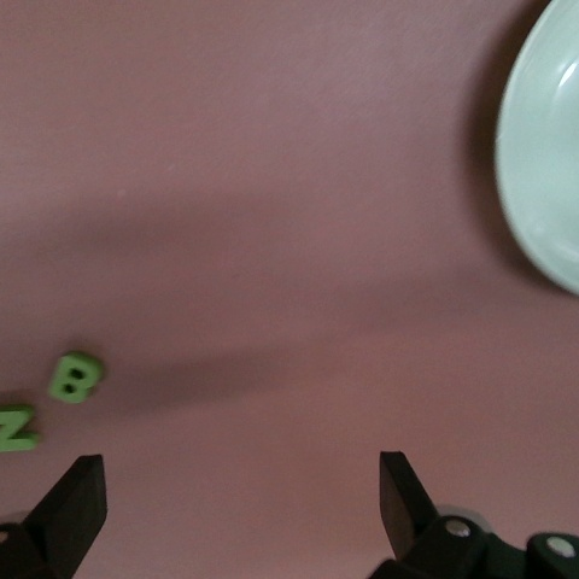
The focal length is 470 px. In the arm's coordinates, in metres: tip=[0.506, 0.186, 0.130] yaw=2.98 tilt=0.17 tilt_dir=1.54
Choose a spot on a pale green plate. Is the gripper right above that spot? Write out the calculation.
Pale green plate: at (577, 123)
Spot straight below the gripper: (248, 327)
Error right in the image ≈ 0.189 m
Error up in the image ≈ 0.119 m
Image right, in the arm's axes = (cos(yaw), sin(yaw)) = (cos(2.98), sin(2.98)) = (-0.987, 0.161)
Image up, in the arm's axes = (-sin(yaw), cos(yaw)) = (-0.161, -0.987)
Move = error right · image right + error up · image up = 0.189 · (-0.987, 0.161) + 0.119 · (-0.161, -0.987) = (-0.206, -0.087) m
Goal = tip + move = (0.506, 0.186) + (-0.206, -0.087) = (0.300, 0.099) m
Distance to move = √((-0.206)² + (-0.087)²) = 0.224 m
Lined up (within 0.02 m)? 0.224 ≥ 0.02, so no
